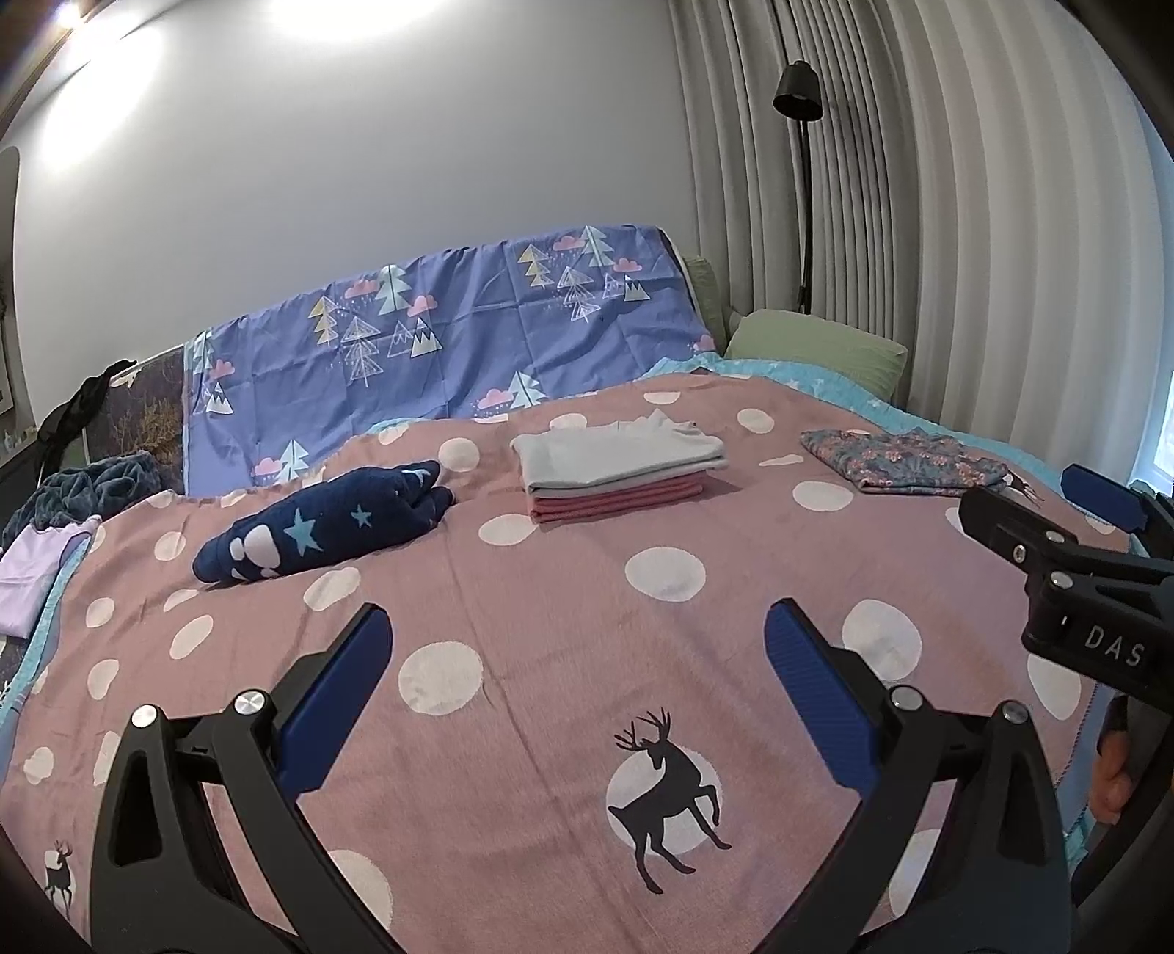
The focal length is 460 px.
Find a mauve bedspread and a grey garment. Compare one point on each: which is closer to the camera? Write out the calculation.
Mauve bedspread: pixel (475, 783), depth ≈ 22.6 cm
Grey garment: pixel (572, 459), depth ≈ 52.4 cm
Comparison: 22.6 < 52.4
Closer: mauve bedspread
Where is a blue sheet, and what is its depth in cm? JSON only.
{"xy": [519, 323], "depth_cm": 114.4}
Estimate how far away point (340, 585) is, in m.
0.408
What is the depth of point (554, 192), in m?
1.258
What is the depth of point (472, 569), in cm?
41.2
